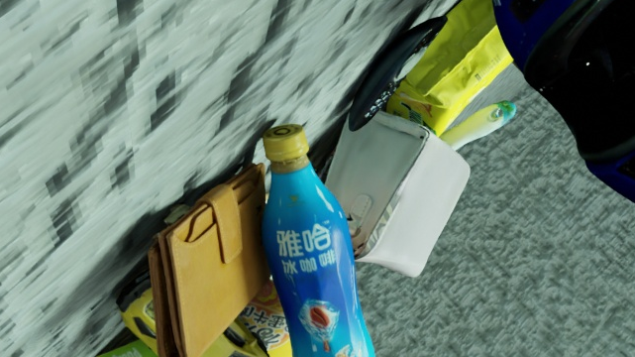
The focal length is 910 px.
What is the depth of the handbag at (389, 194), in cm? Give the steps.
Opposite edges: (423, 126), (356, 260)
Physical size ≈ 15.1 cm
Apparent size = √((423 − 356)² + (260 − 126)²) = 150 px
Distance from the camera = focal length × physical size / apparent size = 910 × 15.1 / 150 = 91.6 cm
